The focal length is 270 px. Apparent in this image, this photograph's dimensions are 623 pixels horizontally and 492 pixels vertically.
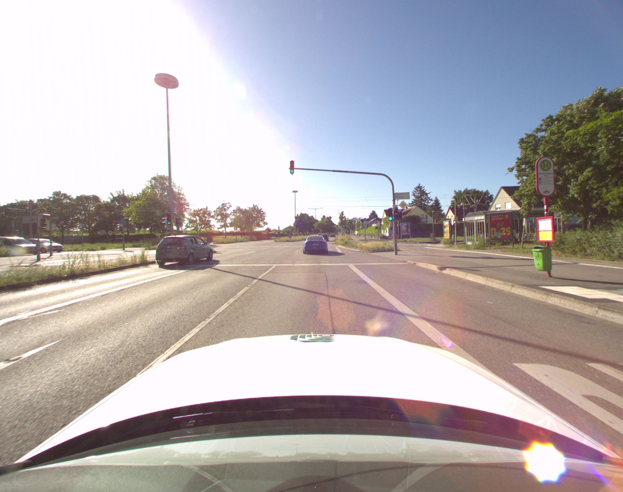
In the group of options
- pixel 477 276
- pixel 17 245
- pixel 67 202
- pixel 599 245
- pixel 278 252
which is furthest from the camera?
pixel 67 202

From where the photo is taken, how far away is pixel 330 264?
13.4 m

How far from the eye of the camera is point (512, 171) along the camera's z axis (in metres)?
14.4

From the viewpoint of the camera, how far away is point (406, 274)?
9.67m

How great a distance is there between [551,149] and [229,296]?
1479 cm

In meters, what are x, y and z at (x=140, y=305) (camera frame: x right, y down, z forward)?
(-3.65, 1.24, 5.74)

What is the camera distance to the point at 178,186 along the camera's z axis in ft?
168

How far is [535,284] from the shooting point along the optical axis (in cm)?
669

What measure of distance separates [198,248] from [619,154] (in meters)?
24.3

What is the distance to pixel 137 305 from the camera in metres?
5.74

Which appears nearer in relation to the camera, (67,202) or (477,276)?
(477,276)

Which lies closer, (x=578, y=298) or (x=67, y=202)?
(x=578, y=298)

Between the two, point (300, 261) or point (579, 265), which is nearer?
point (579, 265)

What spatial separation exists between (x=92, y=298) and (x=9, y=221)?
75336mm

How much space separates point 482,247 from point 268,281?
18383mm

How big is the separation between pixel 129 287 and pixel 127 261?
708 centimetres

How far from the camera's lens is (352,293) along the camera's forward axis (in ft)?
22.1

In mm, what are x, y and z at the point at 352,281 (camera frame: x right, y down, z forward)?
(1284, 1077, 8480)

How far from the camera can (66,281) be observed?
29.2ft

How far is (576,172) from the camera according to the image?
39.5ft

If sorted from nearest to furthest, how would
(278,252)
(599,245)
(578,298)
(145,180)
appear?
(578,298) < (599,245) < (278,252) < (145,180)

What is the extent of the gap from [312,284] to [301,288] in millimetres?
708

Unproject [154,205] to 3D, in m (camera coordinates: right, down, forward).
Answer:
(-27.54, -7.06, 46.38)
